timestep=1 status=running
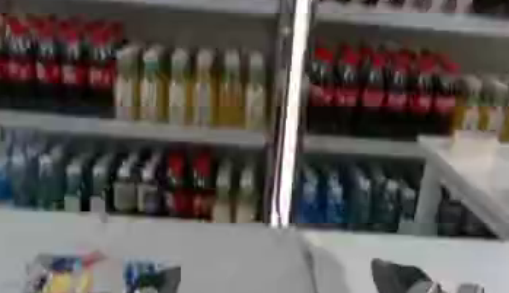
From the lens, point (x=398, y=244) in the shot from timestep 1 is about 2 ft away.
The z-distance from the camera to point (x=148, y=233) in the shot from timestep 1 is 2 ft.
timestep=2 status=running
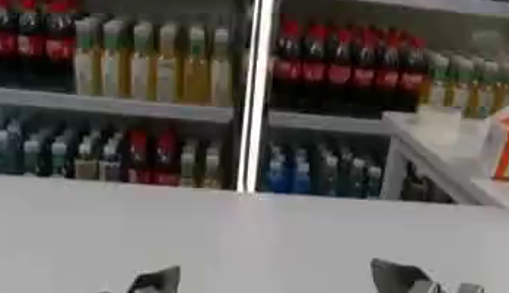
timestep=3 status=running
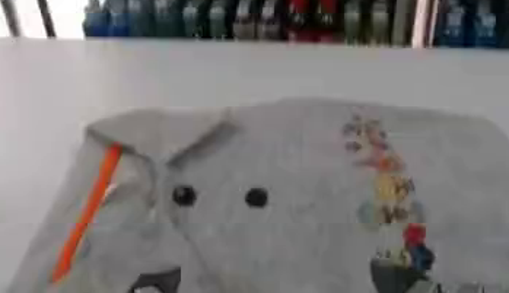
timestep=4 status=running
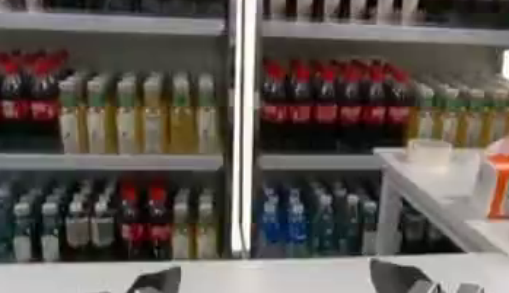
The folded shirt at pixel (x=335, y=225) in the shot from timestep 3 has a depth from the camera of 1 ft.
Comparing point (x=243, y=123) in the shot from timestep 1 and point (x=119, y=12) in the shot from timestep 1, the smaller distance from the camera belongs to point (x=243, y=123) in the shot from timestep 1.
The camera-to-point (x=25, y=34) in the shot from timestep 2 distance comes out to 4 ft.
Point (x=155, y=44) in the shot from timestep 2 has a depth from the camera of 4 ft.
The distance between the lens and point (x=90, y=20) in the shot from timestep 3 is 5 ft.
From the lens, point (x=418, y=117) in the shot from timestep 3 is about 1 ft away.
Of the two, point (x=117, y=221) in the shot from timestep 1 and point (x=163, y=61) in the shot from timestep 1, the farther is point (x=163, y=61) in the shot from timestep 1.
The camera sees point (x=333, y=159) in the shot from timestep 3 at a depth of 1 ft.
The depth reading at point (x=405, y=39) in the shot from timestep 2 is 5 ft.
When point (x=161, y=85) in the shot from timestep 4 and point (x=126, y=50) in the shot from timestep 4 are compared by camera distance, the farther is point (x=126, y=50) in the shot from timestep 4.
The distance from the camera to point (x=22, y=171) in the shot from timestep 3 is 1 ft.
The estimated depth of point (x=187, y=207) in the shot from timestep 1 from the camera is 5 ft.
